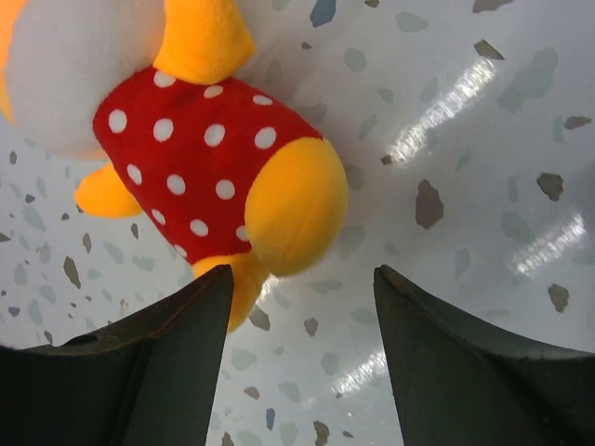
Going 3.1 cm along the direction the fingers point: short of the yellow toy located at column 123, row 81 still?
yes
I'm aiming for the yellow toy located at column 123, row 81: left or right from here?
left
